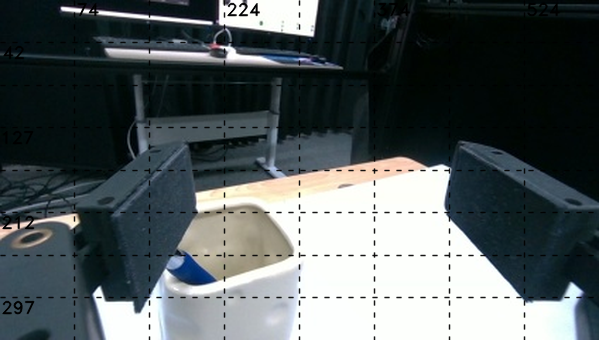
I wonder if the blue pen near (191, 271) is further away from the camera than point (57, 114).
no
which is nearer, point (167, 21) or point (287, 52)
point (167, 21)
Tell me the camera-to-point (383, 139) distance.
roughly 5.0 ft
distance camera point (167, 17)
roughly 4.5 ft
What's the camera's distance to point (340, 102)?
roughly 8.8 ft
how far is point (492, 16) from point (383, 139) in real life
roughly 2.1 ft
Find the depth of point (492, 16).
roughly 3.6 ft
